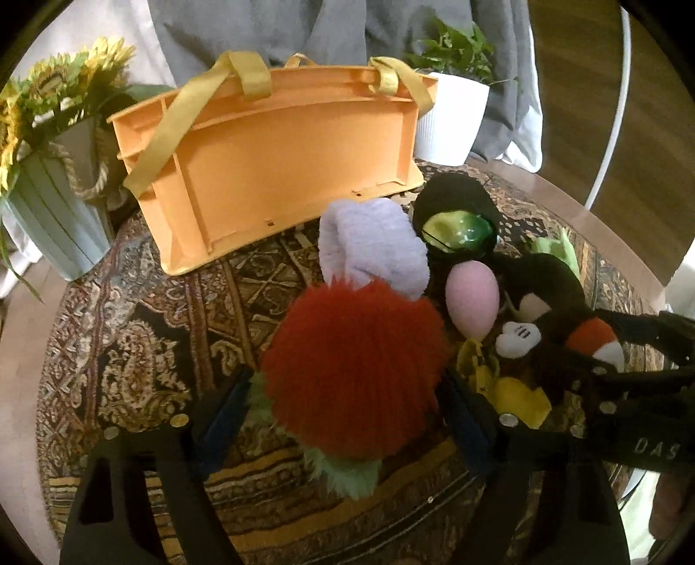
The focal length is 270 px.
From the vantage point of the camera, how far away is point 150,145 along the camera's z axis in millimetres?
107

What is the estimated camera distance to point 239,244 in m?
0.200

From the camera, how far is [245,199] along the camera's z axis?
0.194 meters

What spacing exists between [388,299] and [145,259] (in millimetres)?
241

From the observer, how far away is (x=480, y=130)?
402 mm

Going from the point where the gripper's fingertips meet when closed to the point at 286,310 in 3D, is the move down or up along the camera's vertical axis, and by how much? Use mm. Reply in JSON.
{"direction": "up", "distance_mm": 25}

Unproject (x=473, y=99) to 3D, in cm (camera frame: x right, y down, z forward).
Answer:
(18.9, -28.8, 27.9)

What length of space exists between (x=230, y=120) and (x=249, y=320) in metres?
0.137

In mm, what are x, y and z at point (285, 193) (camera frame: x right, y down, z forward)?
(-51, -88, 214)

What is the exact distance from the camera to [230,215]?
19.6 cm

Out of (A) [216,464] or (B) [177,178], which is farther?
(B) [177,178]

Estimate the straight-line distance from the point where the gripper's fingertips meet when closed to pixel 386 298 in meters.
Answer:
0.047

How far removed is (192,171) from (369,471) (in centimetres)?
20.6

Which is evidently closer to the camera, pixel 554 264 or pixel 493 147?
pixel 554 264

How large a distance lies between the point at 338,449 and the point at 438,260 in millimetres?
131

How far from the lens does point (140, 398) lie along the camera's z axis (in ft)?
0.405

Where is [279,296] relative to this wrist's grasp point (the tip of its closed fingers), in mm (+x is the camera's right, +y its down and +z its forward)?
(-45, -35, 53)

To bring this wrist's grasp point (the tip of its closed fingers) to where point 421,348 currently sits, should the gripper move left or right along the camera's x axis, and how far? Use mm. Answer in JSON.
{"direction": "right", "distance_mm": 28}

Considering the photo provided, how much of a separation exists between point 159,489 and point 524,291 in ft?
0.808

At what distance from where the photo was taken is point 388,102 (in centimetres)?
19.3

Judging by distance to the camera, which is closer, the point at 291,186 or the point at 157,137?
the point at 157,137

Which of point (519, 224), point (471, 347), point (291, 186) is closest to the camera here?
point (471, 347)

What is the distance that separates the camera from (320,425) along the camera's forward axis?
0.081 metres

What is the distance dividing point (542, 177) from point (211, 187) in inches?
24.80

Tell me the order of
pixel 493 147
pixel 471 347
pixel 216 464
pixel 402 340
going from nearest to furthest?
pixel 216 464, pixel 402 340, pixel 471 347, pixel 493 147

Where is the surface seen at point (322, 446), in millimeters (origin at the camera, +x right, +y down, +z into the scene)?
(-8, 53, 84)

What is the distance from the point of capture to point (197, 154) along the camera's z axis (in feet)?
0.468
